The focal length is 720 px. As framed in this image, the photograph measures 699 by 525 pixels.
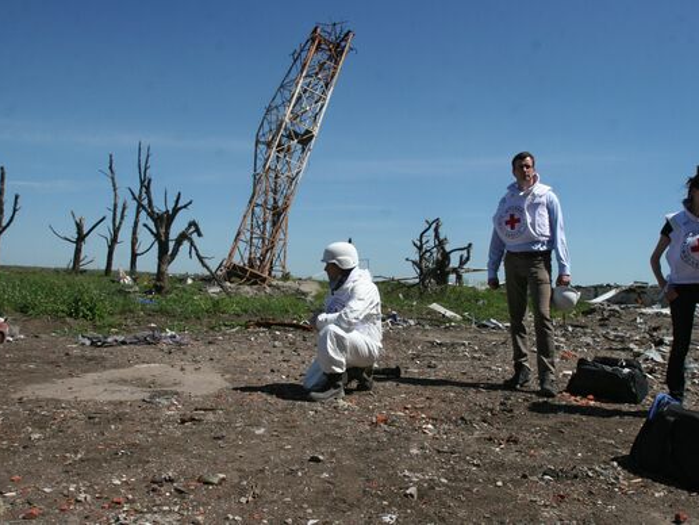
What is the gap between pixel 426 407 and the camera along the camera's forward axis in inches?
216

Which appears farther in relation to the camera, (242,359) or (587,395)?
(242,359)

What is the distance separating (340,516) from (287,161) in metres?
21.7

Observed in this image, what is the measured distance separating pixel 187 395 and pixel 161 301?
761 cm

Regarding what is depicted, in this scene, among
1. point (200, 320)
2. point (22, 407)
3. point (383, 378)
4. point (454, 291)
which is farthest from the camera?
point (454, 291)

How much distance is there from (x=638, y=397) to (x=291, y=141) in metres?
20.0

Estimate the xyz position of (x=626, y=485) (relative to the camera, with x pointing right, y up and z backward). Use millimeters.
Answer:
(1501, -1205, -3863)

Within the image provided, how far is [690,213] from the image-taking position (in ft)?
16.7

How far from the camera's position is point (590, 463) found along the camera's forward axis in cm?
419

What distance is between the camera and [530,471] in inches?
159

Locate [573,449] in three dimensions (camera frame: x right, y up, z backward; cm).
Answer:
(139, -116, -444)

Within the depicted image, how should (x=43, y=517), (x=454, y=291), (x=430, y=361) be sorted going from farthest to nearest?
(x=454, y=291) → (x=430, y=361) → (x=43, y=517)

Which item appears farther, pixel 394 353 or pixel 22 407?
pixel 394 353

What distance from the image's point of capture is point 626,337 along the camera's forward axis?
35.6 ft

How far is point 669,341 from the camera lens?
10075mm

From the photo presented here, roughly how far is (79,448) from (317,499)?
161 cm

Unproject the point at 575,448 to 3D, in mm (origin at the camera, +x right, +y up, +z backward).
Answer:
(1409, -1161, -4462)

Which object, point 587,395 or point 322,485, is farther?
point 587,395

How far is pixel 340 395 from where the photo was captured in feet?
18.3

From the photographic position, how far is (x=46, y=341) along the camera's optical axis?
28.8 feet

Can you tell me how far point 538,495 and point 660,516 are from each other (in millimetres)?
580

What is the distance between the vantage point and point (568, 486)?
381 cm

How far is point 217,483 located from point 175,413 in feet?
5.10
